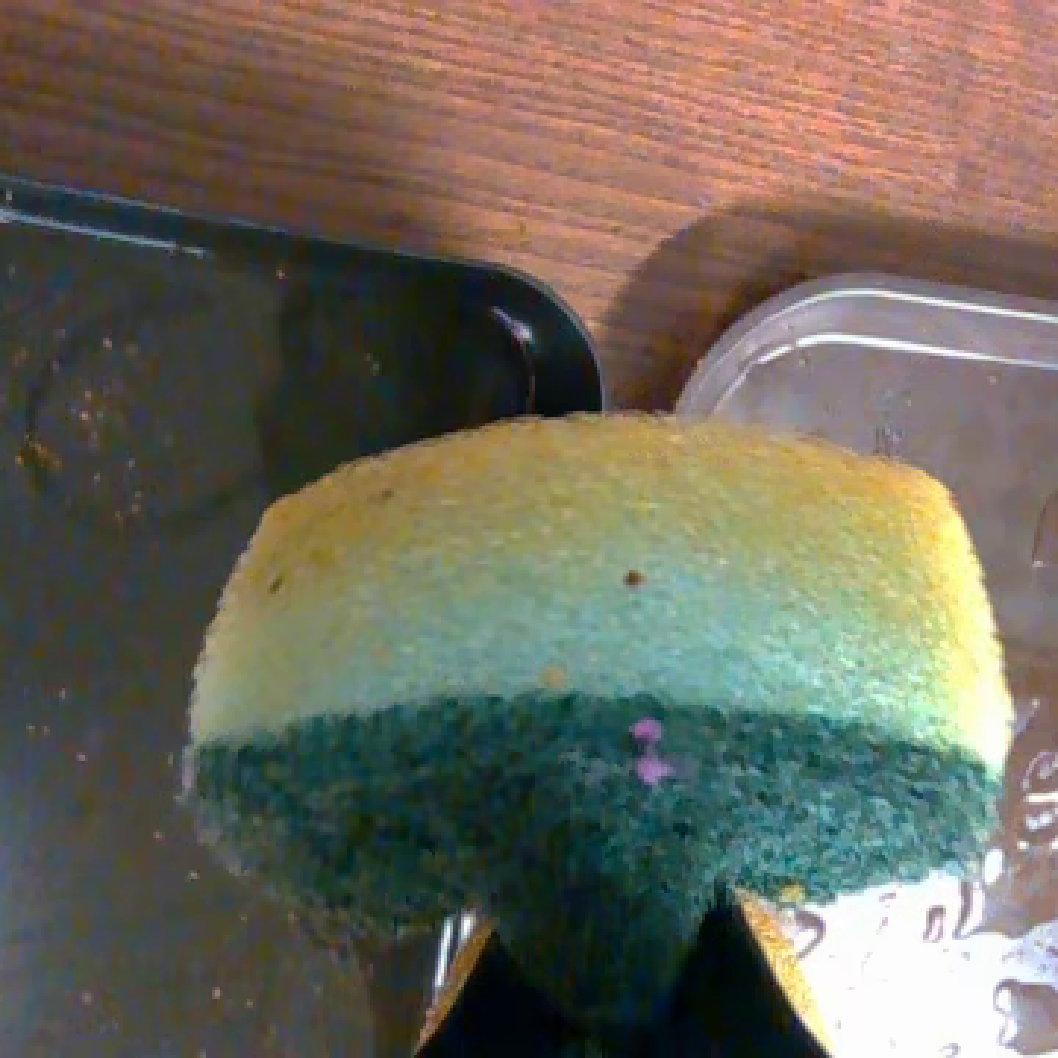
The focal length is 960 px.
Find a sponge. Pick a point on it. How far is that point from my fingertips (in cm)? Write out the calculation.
Where the fingertips would meet: pixel (626, 868), depth ≈ 9.5 cm
Sponge: pixel (601, 692), depth ≈ 6.1 cm
Ahead = object depth - fingertip depth = 6.1 - 9.5 = -3.4 cm
Right of the fingertips ≈ -0.1 cm
Down from the fingertips ≈ -2.3 cm
Distance = √(ahead² + right² + down²) = √((-3.4)² + (-0.1)² + (-2.3)²) = 4.1 cm
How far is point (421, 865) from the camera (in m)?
0.07
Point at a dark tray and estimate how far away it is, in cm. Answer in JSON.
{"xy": [30, 371], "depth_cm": 19.2}
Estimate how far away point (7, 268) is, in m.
0.19
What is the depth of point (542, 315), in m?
0.20
